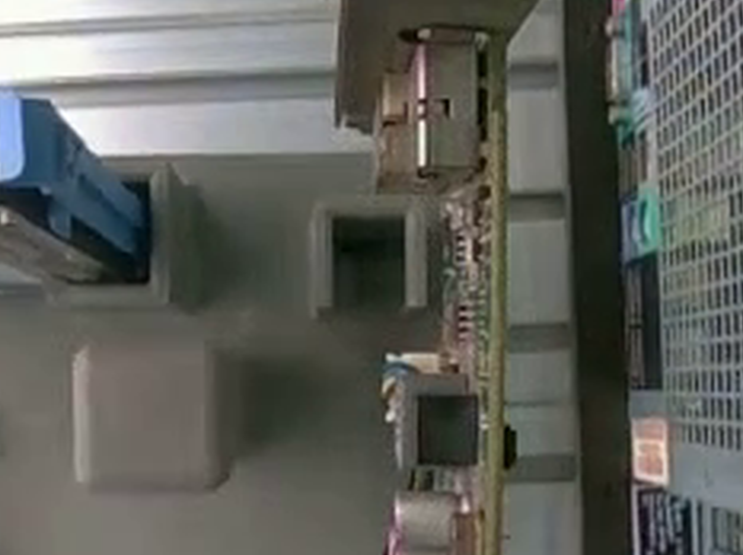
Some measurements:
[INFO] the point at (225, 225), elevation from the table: 0 mm
